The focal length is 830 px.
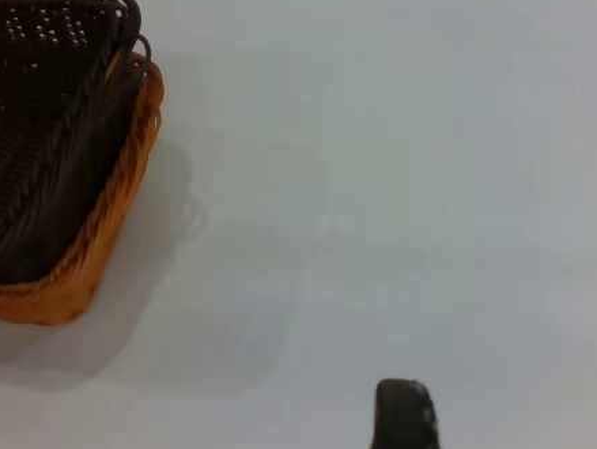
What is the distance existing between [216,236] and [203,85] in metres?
0.135

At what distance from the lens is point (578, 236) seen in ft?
1.782

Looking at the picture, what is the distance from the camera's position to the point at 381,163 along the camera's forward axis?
1.901 ft

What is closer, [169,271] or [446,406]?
[446,406]

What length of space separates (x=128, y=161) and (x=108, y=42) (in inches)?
2.69

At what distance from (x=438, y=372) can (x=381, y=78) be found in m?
0.236

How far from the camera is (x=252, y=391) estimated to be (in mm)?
494

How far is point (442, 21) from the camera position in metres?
0.652

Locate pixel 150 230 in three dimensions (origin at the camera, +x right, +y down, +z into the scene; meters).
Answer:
(-0.100, 0.004, 0.556)

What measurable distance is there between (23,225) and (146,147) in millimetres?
103

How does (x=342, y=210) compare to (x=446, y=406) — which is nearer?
(x=446, y=406)

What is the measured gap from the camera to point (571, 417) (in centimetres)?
48.0

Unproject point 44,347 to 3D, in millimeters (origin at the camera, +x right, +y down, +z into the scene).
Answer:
(-157, 76, 515)

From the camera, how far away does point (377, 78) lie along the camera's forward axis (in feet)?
2.042

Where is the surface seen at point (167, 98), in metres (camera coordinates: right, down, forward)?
(-0.098, -0.094, 0.618)

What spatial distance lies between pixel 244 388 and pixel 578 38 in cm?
37.2

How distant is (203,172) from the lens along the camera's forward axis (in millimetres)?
580

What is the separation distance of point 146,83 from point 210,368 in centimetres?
17.7

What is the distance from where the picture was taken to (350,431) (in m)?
0.479

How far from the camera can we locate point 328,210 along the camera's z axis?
0.560m

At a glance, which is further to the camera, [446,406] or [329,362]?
[329,362]
